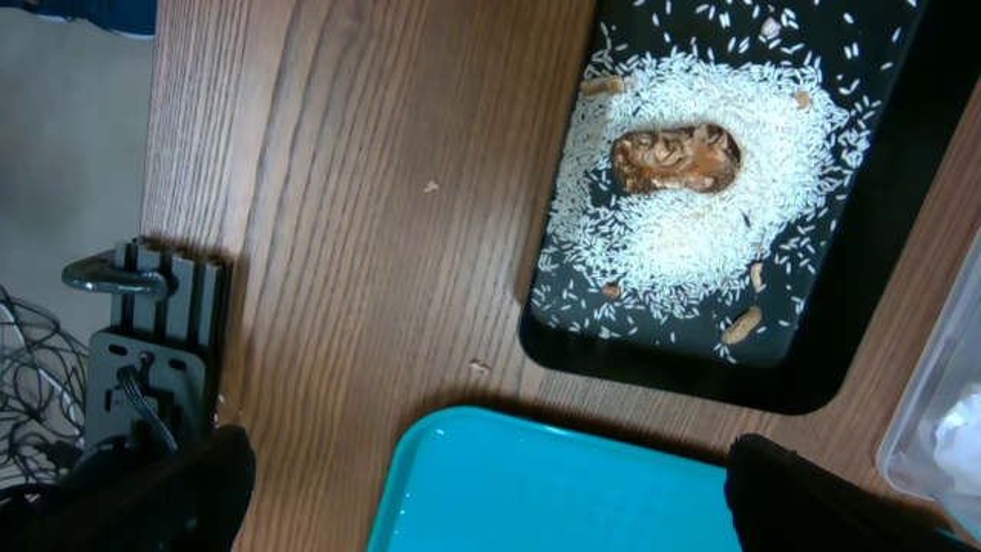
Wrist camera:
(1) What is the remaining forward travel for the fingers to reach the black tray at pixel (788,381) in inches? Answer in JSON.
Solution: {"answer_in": 7.0}
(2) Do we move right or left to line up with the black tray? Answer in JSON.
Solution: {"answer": "right"}
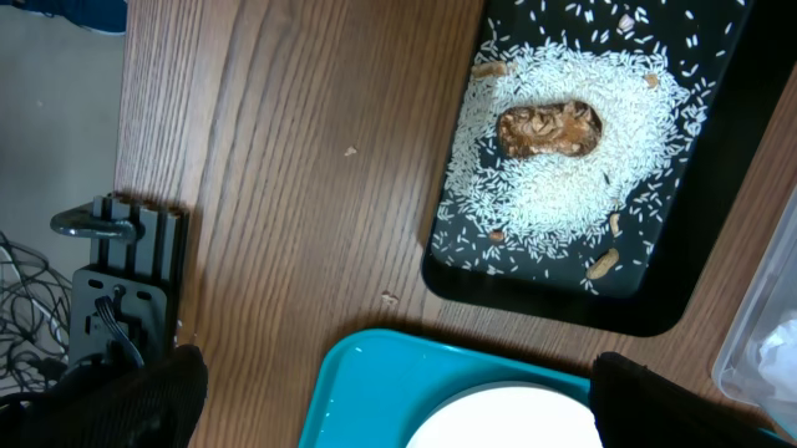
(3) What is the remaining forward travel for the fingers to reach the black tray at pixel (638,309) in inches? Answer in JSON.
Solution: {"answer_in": 7.0}
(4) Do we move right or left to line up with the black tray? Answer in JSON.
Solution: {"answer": "right"}
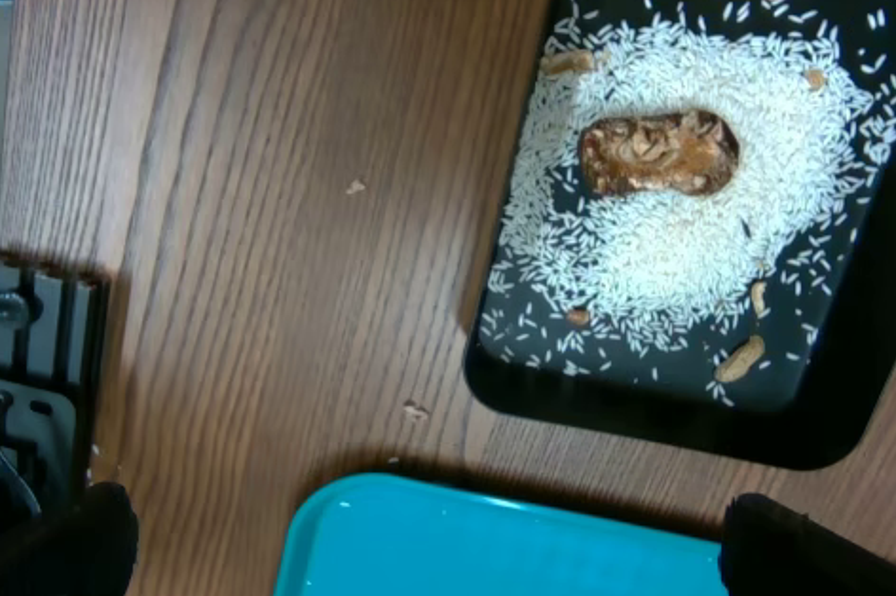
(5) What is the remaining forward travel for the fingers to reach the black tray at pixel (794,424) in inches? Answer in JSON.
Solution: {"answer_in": 7.0}
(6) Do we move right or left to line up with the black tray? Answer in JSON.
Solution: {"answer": "right"}
